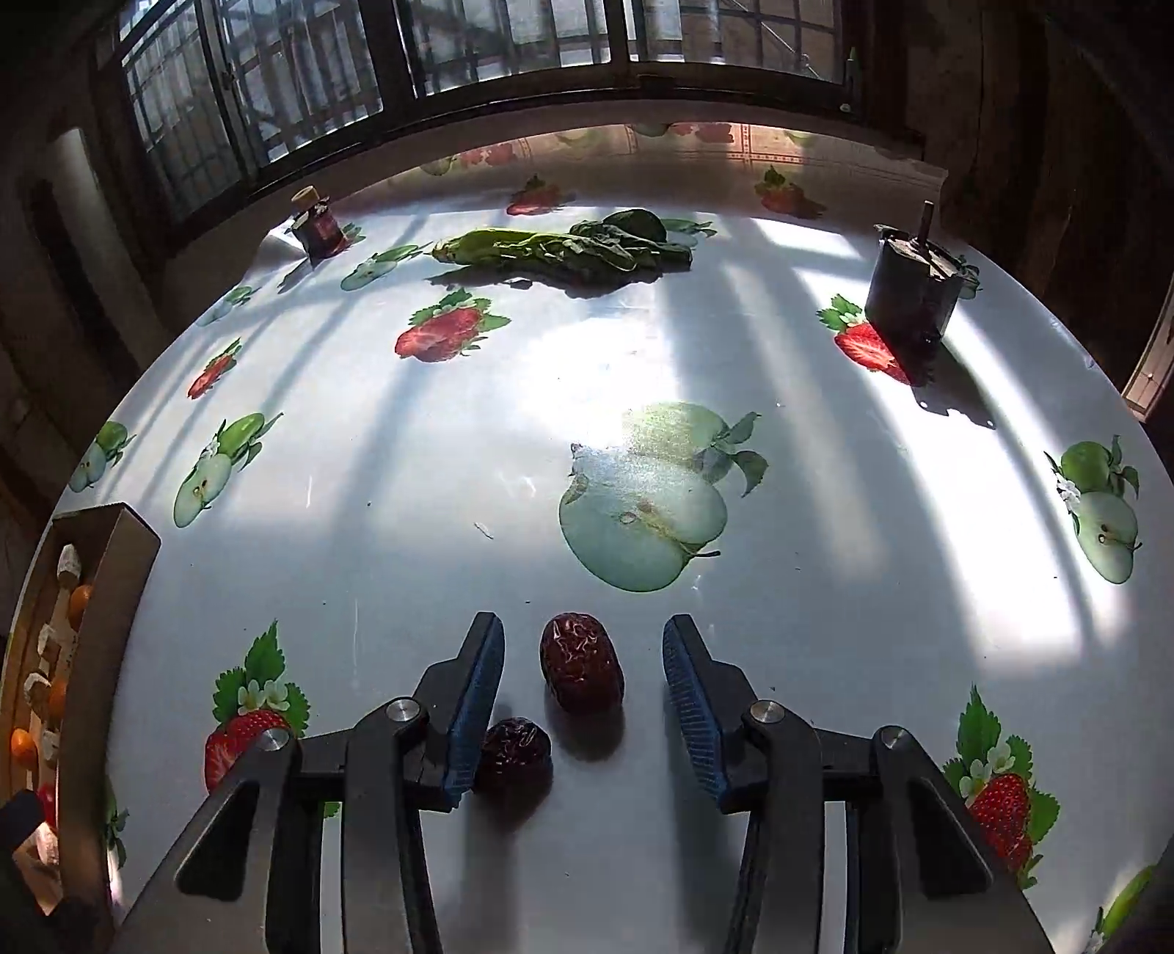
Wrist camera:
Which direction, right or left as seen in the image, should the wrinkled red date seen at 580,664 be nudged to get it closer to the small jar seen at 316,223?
left
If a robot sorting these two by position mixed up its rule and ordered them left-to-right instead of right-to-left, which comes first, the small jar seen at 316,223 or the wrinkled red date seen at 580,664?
the small jar
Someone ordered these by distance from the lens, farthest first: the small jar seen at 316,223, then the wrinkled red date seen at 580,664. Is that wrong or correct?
correct
